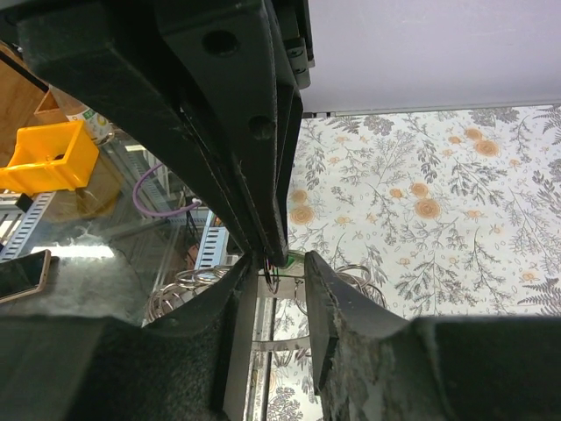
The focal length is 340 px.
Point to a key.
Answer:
[270, 274]

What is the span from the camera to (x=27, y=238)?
0.622 metres

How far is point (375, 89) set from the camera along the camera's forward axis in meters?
0.732

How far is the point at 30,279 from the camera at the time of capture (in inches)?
21.59

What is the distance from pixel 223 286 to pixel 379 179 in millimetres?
537

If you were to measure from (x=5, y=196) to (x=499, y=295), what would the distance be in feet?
2.847

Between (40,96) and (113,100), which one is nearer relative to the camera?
(113,100)

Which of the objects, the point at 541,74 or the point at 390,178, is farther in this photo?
the point at 541,74

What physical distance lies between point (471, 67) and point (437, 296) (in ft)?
1.598

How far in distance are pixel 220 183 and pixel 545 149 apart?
0.677m

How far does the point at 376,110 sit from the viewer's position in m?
0.761

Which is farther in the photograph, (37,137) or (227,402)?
(37,137)

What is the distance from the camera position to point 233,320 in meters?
0.075

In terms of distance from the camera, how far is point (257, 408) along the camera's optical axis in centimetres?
41.0

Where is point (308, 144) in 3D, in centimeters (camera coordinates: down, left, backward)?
(-13.7, -5.0, -67.4)

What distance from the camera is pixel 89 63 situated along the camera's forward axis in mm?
73

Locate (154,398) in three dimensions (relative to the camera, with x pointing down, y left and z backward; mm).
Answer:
(22, 15, -40)

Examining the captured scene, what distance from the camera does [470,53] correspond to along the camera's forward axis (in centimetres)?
65.7
